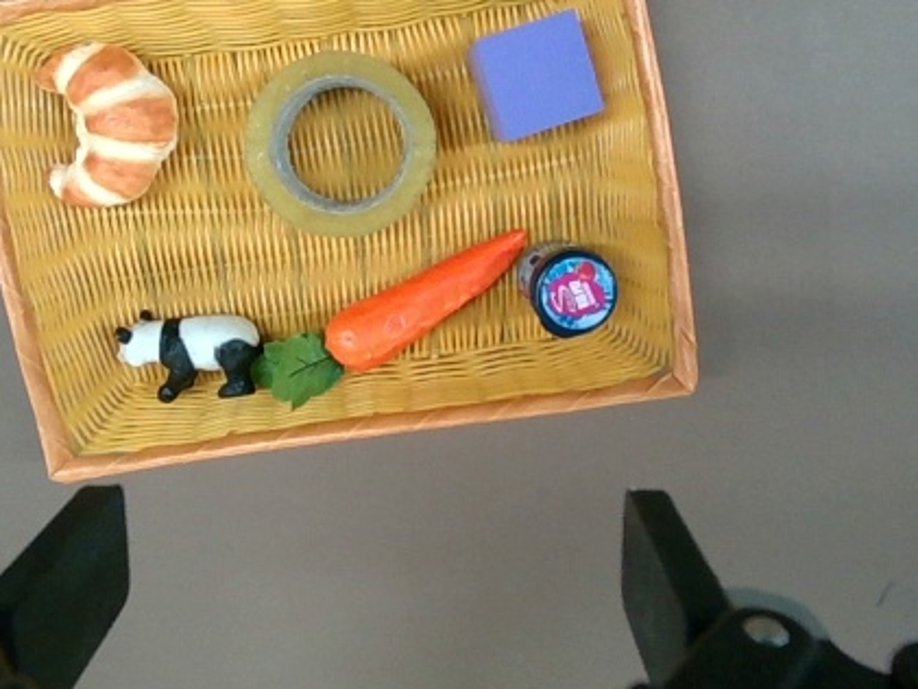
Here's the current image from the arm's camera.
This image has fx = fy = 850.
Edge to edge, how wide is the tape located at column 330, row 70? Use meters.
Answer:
roughly 0.110 m
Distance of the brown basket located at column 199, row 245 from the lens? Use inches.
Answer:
roughly 21.6 in
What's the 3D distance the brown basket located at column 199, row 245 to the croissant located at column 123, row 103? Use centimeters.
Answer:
roughly 10.6 cm
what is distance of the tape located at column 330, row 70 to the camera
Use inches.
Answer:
roughly 19.5 in
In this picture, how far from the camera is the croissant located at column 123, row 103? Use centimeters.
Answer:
roughly 49.4 cm
